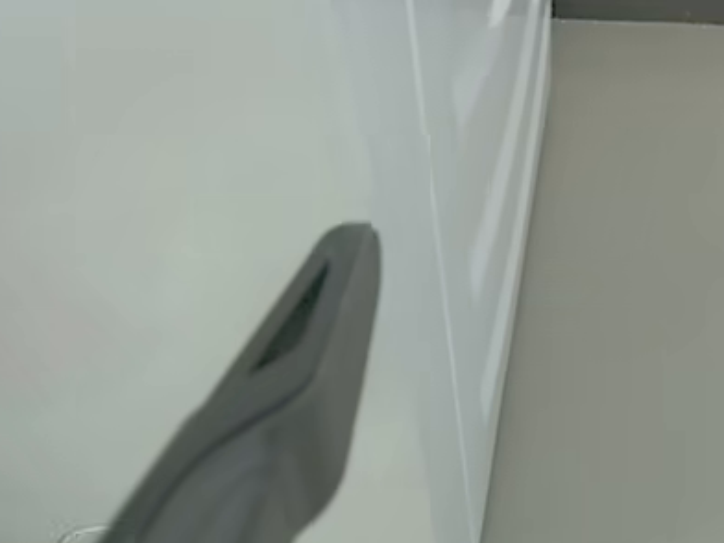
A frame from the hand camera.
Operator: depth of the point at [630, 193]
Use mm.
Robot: 672mm
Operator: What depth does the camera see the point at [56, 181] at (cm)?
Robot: 24.8cm
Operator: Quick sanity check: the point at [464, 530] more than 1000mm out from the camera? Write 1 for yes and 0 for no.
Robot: 0
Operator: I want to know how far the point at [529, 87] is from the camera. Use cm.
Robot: 59.3cm
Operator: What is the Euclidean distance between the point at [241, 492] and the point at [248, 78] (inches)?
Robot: 5.5in
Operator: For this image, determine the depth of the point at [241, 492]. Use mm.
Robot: 83mm
